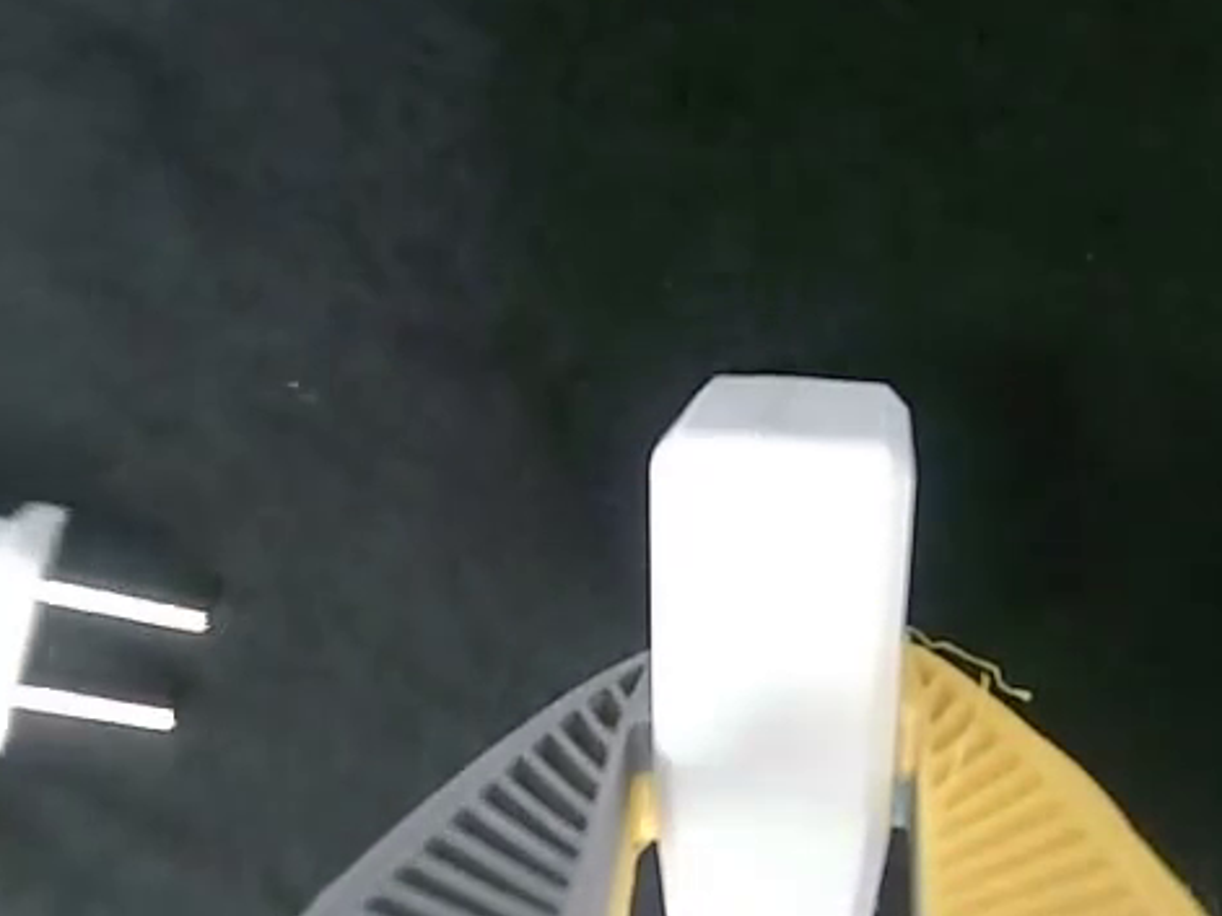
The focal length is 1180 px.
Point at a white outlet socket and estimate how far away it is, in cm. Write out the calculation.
Position in the image: (777, 626)
Opposite edges: (652, 675), (901, 675)
Apparent size = 901 - 652 = 249 px
Physical size ~ 2.2 cm
Depth = focal length * physical size / apparent size = 1180 * 2.2 / 249 = 10.4 cm
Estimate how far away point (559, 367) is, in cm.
11.7
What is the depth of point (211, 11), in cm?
10.6
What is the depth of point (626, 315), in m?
0.115
